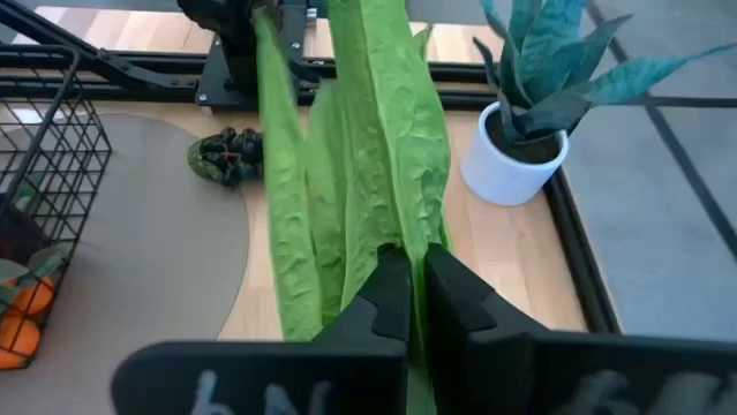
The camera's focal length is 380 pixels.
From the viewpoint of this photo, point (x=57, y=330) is 32.9 centimetres away.
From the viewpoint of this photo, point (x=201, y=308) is 34.8 centimetres away.
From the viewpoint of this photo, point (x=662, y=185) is 143.6 centimetres away.
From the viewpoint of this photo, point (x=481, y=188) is 42.8 centimetres away.
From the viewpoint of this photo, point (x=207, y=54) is 50.7 centimetres away.
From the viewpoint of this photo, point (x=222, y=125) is 46.7 centimetres away.
